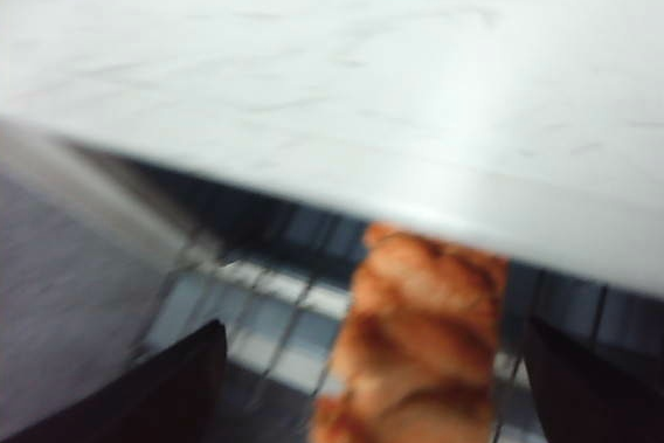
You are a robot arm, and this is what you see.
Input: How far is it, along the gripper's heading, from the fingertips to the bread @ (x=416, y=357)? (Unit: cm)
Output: 3.1
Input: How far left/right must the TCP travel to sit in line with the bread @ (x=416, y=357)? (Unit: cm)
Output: 1.2 to the right
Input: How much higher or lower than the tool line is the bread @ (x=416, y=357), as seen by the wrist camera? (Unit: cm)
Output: 2.9 down
